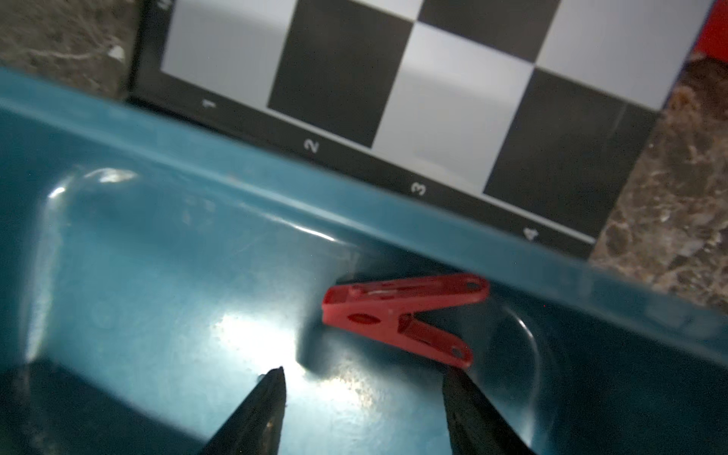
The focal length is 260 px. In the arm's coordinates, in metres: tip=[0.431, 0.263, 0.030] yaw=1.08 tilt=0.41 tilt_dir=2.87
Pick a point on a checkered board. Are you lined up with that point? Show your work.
Checkered board: pixel (489, 106)
Going straight down, the gripper lands at: (363, 366)
Gap right in the picture ≈ 0.034 m
Gap up in the picture ≈ 0.083 m
Picture right, in the arm's axes = (cos(yaw), sin(yaw)) = (cos(1.08), sin(1.08)) = (0.471, 0.882)
Picture up, in the arm's axes = (-sin(yaw), cos(yaw)) = (-0.882, 0.471)
Move = gap right × picture right + gap up × picture up = 0.034 × (0.471, 0.882) + 0.083 × (-0.882, 0.471) = (-0.057, 0.069) m
Goal = tip + move = (0.431, 0.263) + (-0.057, 0.069) = (0.374, 0.332) m
Length of the move = √((-0.057)² + 0.069²) = 0.089 m
Lined up (within 0.02 m)? 0.089 ≥ 0.02, so no
